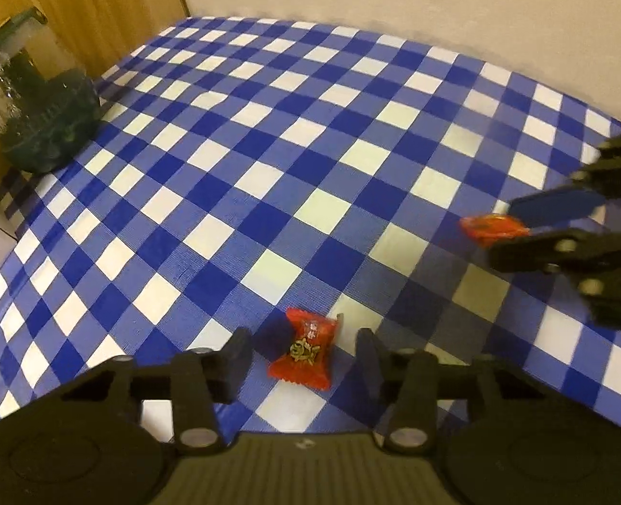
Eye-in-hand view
(1) Is point (x=417, y=203) in front of point (x=276, y=14), as seen from the camera?
Solution: Yes.
(2) Which is farther away in this picture, point (x=333, y=362) or point (x=291, y=158)? Answer in a sentence.
Solution: The farther one is point (x=291, y=158).
(3) Could you estimate how far point (x=103, y=330) is from the camera (centimetres)? Answer in a sentence.
Solution: The depth is 21.1 cm.
(4) the depth at point (x=444, y=200) (centimetres)? Answer in a sentence.
Solution: It's roughly 22.4 cm from the lens.
(5) How far away does point (x=458, y=411) sit from the point where this was shot (centimetres)? Tell me briefly.
Solution: Around 16.0 cm.
(6) Measure the straight-line distance from point (x=333, y=362) to point (x=276, y=14). [centimetres] Tell me briefly.
Solution: Around 42.6 cm, point to point.
